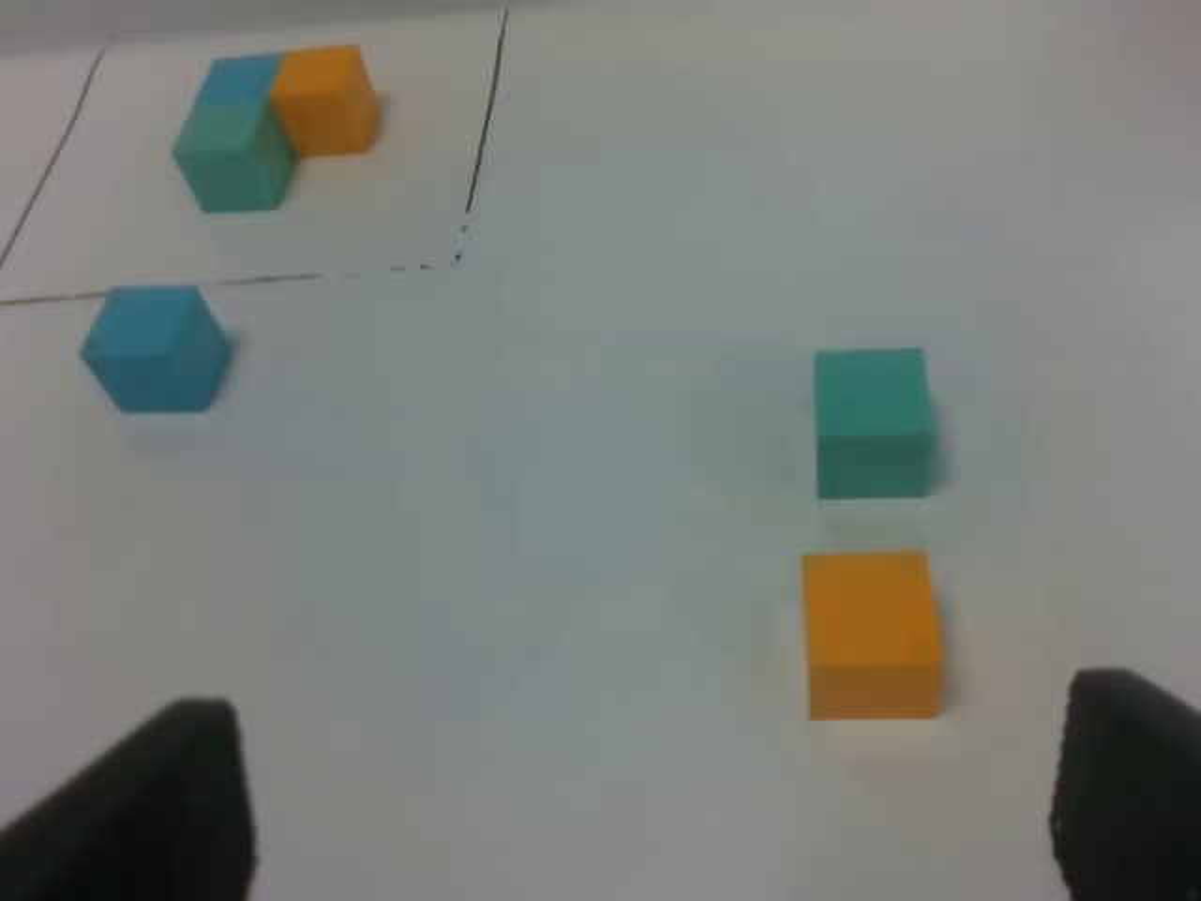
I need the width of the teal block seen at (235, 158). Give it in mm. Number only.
54

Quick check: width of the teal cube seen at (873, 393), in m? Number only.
0.039

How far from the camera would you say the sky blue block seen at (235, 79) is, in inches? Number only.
21.9

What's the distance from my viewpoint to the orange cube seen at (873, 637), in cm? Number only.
34.5

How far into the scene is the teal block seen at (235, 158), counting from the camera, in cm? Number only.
52.9

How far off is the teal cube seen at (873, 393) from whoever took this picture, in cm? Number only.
39.8

